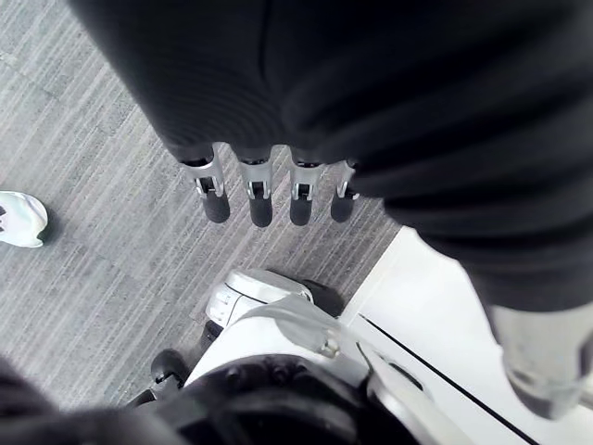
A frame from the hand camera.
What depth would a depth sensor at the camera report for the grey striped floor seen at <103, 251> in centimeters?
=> Around 60.4cm
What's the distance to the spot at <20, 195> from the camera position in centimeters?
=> Around 57.3cm
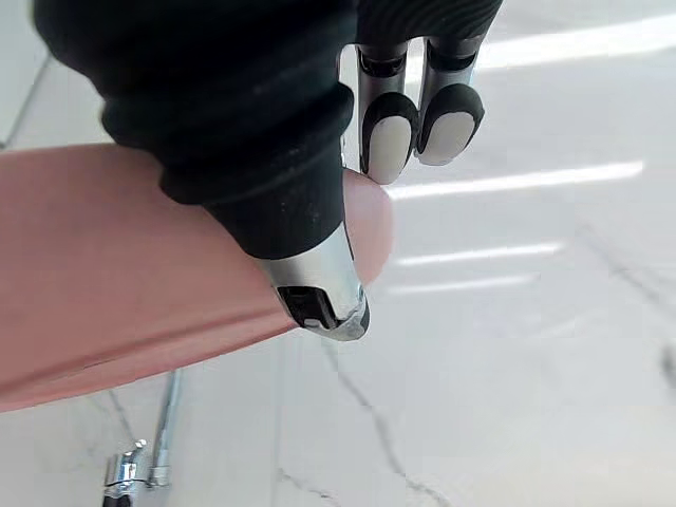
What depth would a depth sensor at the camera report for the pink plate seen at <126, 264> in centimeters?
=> Around 8.6cm
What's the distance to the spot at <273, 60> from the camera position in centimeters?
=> Around 4.2cm
